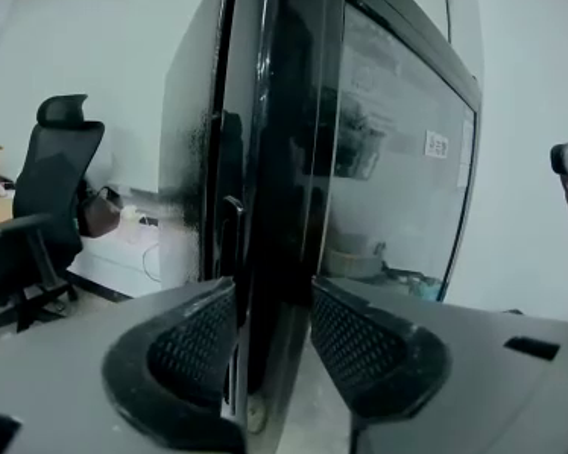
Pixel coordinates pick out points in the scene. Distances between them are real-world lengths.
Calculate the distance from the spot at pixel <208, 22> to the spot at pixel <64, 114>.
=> That's roughly 1180 mm.
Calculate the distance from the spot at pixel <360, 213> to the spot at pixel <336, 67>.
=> That's roughly 76 mm.
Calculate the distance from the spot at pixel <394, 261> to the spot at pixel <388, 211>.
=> That's roughly 43 mm.
